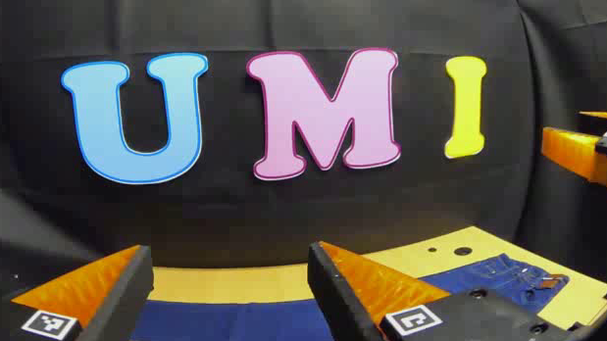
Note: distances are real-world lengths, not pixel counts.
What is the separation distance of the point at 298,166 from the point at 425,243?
51.9 cm

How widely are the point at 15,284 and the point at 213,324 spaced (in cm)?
58.1

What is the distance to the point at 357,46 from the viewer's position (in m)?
0.607

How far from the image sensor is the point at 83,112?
0.516m

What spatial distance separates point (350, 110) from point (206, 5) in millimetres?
383

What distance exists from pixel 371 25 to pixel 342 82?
16.1 centimetres

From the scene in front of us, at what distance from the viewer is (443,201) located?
2.607 feet

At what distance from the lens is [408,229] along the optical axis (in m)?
0.823

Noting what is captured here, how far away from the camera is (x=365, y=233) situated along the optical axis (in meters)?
0.802

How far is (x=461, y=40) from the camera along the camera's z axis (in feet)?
2.166

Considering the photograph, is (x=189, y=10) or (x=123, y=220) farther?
(x=123, y=220)

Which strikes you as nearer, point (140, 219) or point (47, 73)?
point (47, 73)

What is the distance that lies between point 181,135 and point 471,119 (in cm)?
69.6

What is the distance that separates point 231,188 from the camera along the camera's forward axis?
0.661 metres

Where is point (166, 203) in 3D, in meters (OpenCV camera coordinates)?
(-0.304, 0.095, 0.663)

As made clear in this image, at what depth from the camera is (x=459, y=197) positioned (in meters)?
0.804

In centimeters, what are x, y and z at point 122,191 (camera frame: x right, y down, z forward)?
(-39.9, 7.1, 62.2)

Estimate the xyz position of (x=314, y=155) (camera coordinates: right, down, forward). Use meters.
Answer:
(0.023, -0.035, 0.655)

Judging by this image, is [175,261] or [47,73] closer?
[47,73]

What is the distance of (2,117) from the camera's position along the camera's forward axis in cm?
46.7

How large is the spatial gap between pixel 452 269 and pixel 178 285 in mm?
689
